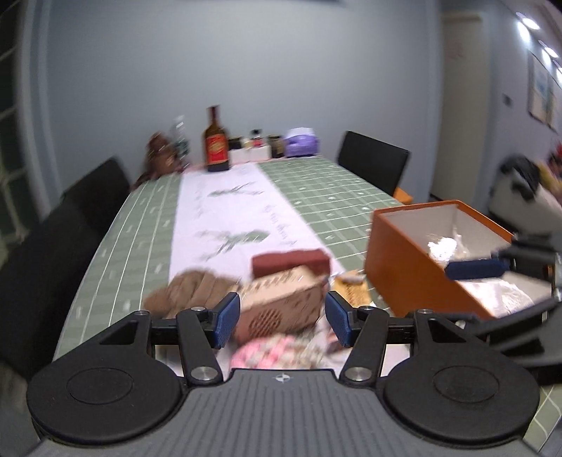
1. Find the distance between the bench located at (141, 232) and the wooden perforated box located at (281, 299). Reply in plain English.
It comes to 43.8 cm.
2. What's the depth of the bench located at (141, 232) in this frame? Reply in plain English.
About 55.4 cm from the camera.
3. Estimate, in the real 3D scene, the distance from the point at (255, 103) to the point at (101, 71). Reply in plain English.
Roughly 70.4 cm.
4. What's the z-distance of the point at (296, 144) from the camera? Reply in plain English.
Somewhere near 107.7 cm.
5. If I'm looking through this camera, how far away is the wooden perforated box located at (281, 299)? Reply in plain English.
Maybe 27.7 cm.
